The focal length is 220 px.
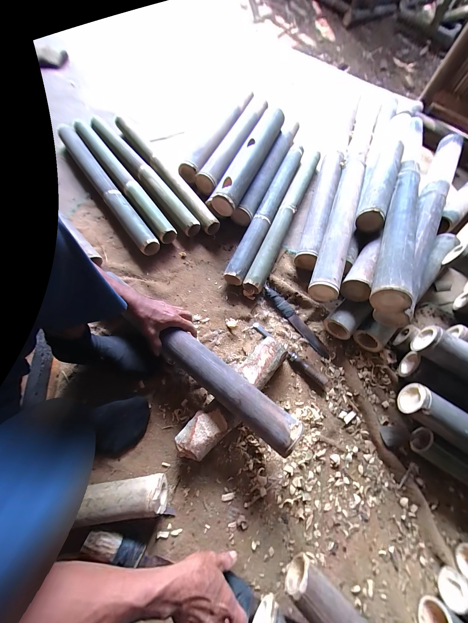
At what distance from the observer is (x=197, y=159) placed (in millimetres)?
768

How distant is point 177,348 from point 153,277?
0.914 feet

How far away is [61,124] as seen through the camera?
80.3cm

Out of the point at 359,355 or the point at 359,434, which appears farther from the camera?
the point at 359,355

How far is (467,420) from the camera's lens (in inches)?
17.68

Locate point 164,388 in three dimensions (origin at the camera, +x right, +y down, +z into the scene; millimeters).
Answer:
(-178, 196, 561)

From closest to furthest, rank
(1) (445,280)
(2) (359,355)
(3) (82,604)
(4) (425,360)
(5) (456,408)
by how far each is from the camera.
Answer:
1. (3) (82,604)
2. (5) (456,408)
3. (4) (425,360)
4. (2) (359,355)
5. (1) (445,280)

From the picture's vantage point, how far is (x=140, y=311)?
466 millimetres

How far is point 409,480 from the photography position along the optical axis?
1.644 ft

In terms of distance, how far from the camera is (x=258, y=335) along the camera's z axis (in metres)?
0.62

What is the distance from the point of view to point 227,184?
64.6 centimetres

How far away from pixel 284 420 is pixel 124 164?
36.71 inches

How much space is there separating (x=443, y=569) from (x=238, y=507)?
0.42 m

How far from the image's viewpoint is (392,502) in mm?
495

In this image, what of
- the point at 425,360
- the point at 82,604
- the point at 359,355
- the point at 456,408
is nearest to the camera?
the point at 82,604

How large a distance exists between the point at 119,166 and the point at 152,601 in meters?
1.05

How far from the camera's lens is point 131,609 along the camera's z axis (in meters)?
0.30

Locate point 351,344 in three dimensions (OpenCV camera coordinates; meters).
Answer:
(0.335, 0.094, 0.626)

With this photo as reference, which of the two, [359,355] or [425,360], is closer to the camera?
[425,360]

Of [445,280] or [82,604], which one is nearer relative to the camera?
[82,604]

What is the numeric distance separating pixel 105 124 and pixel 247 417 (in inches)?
45.38

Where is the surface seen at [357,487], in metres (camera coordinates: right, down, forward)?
(0.284, 0.404, 0.506)

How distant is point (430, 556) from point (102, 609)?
0.62m
